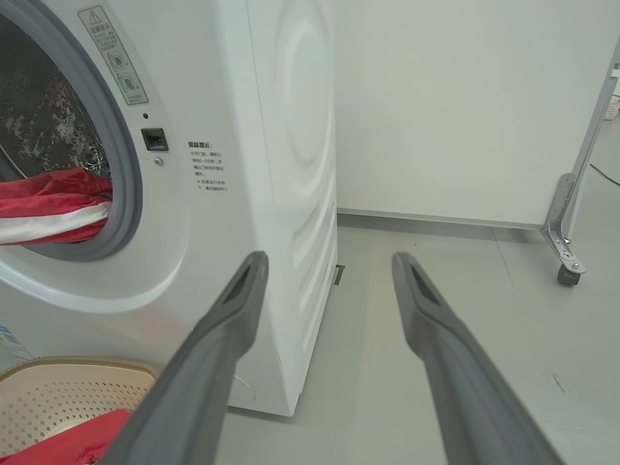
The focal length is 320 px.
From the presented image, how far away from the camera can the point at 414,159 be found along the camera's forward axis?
0.872 metres

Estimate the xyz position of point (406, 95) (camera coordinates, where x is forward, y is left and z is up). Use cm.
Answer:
(80.2, -23.9, 34.0)

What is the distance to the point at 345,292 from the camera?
804 millimetres

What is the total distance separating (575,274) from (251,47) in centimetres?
85.5

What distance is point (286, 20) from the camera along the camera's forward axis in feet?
1.196

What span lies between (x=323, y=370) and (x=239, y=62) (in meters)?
0.540

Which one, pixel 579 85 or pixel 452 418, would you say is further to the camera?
pixel 579 85

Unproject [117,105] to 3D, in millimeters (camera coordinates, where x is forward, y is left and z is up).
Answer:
(305, 181, 119)

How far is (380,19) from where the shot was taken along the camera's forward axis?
0.745m

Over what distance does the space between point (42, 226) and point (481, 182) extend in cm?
91.5

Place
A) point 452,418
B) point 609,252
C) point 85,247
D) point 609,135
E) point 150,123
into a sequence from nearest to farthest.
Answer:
point 452,418 < point 150,123 < point 85,247 < point 609,252 < point 609,135

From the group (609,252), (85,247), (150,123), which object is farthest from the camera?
(609,252)

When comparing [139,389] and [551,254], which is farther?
[551,254]

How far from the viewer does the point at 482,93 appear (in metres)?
0.756

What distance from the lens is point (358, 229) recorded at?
1090mm

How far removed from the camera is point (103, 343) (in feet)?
1.628

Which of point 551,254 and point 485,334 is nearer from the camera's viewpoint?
point 485,334

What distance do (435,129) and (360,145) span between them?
0.649 feet

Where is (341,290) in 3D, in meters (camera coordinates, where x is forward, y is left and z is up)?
(0.809, -0.082, -0.151)

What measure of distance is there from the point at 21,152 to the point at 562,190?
3.698 ft

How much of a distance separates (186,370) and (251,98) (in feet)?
0.892

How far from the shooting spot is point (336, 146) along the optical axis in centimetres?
91.0

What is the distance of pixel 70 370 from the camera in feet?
1.592
